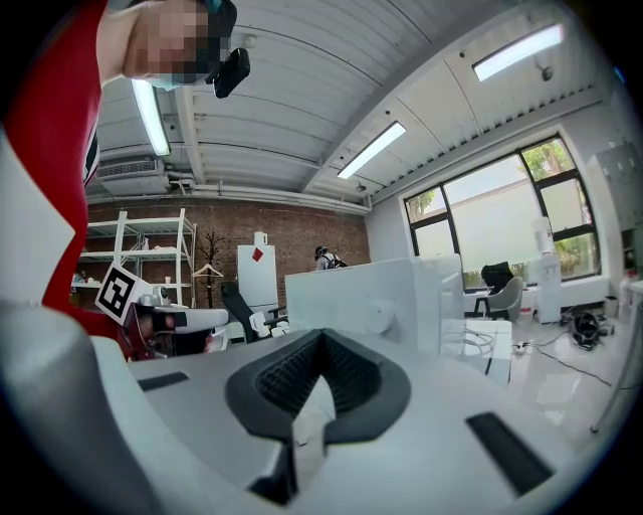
Seen from the camera, the spot at column 427, row 254 lies further off than the microwave near column 372, row 298 by about 2.6 metres.
The range from the camera to the spot at column 323, row 183 is 2.9 metres.
The real-world distance between the microwave near column 372, row 298 and the spot at column 449, row 252 is approximately 3.2 metres.
The estimated depth of the spot at column 356, row 253 from the camera is 3.5 metres.
From the look of it, the spot at column 449, row 252 is 2.4 metres from the camera.
Straight-line distance, the spot at column 427, row 254 to the spot at column 247, row 217: 3.6 metres.
The camera's distance to the spot at column 396, row 197 comes out to 3.1 metres.
